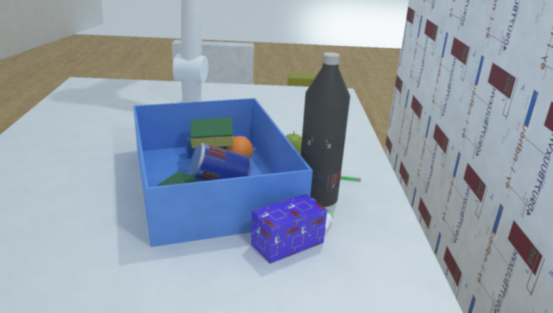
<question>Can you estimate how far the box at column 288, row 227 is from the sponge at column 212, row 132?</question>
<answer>14.3 in</answer>
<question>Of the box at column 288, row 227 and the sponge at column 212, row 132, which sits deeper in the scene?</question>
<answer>the sponge</answer>
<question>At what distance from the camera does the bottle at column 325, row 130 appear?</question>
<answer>36.7 in</answer>
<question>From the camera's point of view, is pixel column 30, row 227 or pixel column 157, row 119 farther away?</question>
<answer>pixel column 157, row 119</answer>
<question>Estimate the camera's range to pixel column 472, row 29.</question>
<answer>43.5 in</answer>
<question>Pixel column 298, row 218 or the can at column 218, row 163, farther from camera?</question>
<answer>the can at column 218, row 163</answer>
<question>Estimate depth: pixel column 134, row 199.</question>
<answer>39.5 in</answer>
